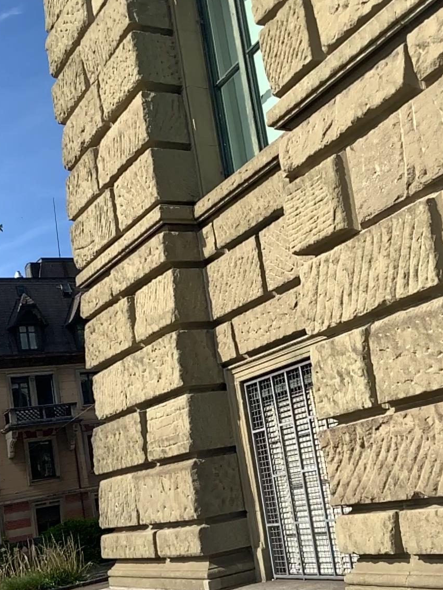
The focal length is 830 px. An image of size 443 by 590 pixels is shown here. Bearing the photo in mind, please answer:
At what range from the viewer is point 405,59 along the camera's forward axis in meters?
4.17

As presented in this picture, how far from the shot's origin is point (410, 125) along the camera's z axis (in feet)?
13.6

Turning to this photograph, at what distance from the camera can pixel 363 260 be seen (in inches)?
176

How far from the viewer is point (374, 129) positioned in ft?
14.4

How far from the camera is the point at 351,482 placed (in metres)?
4.47

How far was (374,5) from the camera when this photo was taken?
172 inches

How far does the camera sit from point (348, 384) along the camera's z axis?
4533 mm

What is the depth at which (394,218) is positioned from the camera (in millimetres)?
4251

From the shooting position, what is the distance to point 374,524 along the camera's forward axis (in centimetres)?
433
